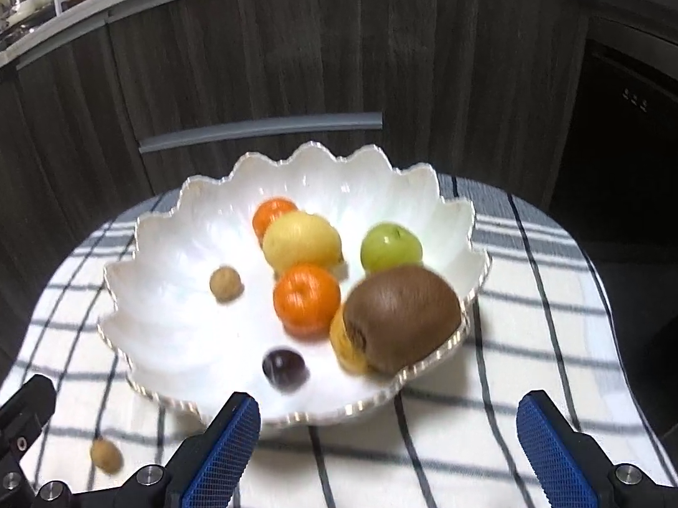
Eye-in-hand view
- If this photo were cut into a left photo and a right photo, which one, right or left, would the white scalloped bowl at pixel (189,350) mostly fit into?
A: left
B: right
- A: left
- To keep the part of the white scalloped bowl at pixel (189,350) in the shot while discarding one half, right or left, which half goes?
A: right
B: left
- A: right
